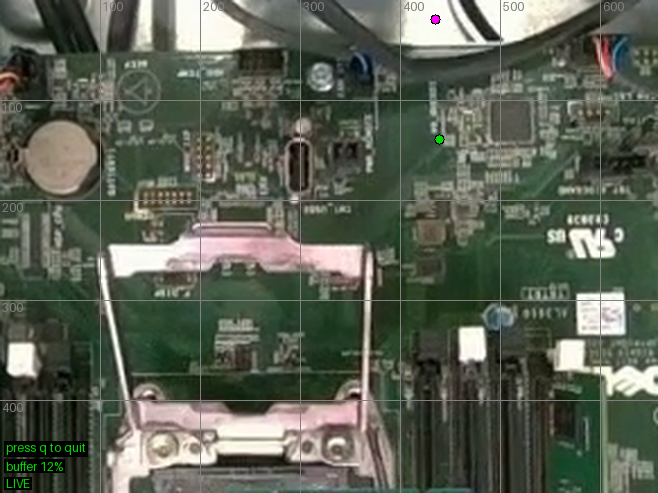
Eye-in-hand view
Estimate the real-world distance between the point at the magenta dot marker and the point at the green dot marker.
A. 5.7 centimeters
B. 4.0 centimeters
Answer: B
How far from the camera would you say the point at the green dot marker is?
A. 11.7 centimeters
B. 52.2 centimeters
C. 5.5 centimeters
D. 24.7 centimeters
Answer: D
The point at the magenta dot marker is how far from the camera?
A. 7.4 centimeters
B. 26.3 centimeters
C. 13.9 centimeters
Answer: B
